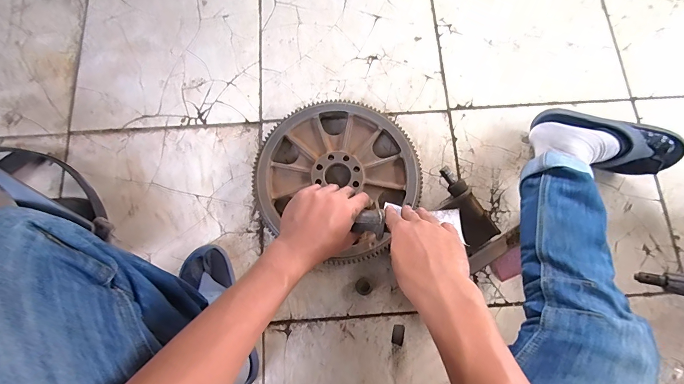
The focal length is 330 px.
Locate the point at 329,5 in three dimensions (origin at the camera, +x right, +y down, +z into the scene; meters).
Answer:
(-0.028, -0.433, 0.774)

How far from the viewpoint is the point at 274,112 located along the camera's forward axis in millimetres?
720

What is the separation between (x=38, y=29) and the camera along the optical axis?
76.5 centimetres

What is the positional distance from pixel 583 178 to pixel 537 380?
1.061 ft

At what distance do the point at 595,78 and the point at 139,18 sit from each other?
3.368 ft

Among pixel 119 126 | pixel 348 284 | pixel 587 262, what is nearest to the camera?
pixel 587 262

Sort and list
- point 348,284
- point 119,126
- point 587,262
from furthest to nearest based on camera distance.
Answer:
point 119,126
point 348,284
point 587,262

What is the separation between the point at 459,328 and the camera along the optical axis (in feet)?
0.847

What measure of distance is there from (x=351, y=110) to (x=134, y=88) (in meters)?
0.474

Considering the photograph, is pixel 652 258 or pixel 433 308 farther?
pixel 652 258

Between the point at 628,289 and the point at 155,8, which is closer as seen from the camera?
the point at 628,289

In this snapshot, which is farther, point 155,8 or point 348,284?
point 155,8

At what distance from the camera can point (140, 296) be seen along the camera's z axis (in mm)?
320

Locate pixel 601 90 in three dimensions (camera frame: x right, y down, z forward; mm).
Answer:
(560, -220, 721)

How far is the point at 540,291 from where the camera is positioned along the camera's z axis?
1.445 feet

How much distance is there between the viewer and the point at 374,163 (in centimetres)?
65.5

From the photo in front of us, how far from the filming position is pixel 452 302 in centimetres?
27.1

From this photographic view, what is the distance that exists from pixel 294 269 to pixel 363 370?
1.184 ft

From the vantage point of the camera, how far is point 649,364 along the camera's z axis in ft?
1.167

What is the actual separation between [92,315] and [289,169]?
433 millimetres

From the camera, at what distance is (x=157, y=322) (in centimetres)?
33.9

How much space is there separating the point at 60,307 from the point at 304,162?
45.8cm

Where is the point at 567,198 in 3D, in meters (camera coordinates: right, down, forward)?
(0.350, 0.011, 0.517)
